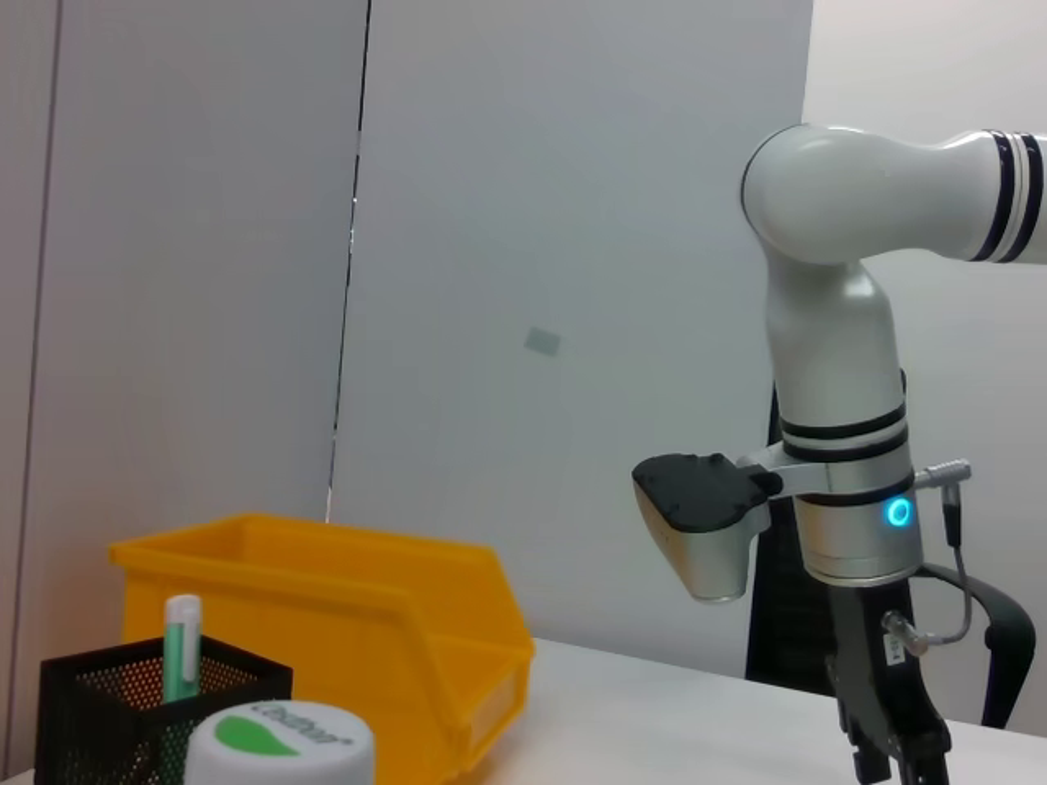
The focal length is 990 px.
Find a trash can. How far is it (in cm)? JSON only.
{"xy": [329, 607], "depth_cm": 52.4}
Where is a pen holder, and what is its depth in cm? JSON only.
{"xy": [115, 705], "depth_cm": 36.2}
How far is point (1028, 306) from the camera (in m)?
2.436
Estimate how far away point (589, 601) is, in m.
0.888
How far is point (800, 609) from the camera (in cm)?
180.6
